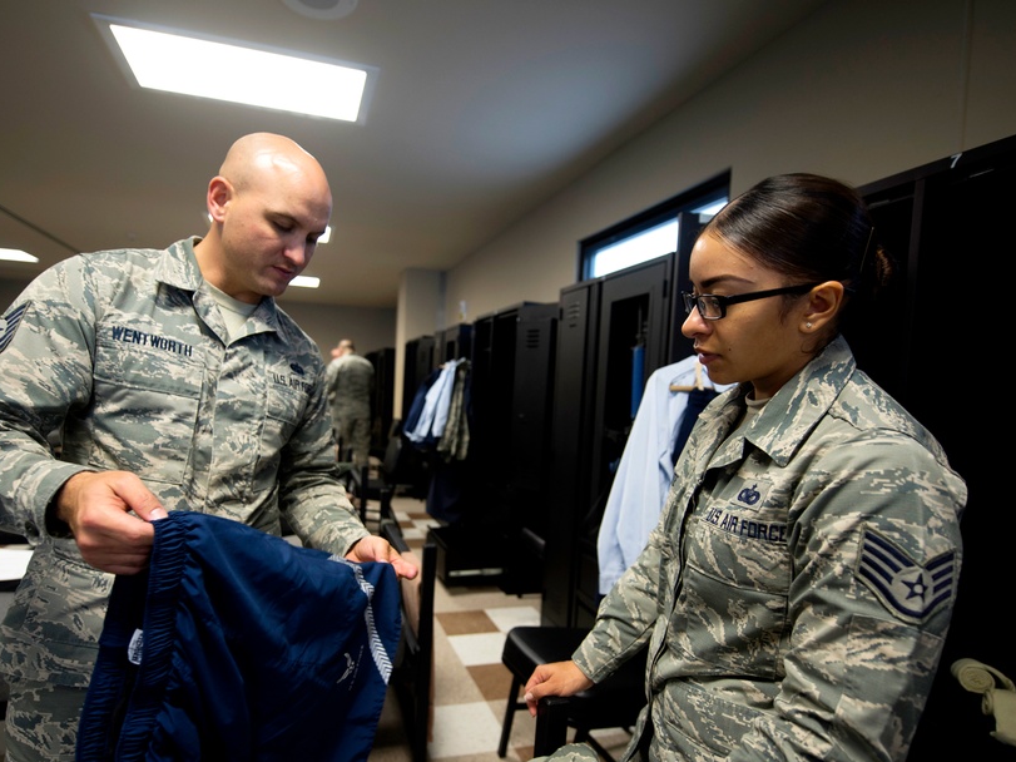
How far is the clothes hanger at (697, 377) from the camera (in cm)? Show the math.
Edge pixels: (671, 392), (702, 364)
Real size ≈ 14.1 cm
Apparent size = √((702 − 671)² + (392 − 364)²) = 42 px
Focal length ≈ 540 px
Depth = focal length × real size ÷ apparent size = 540 × 14.1 ÷ 42 = 181.3 cm
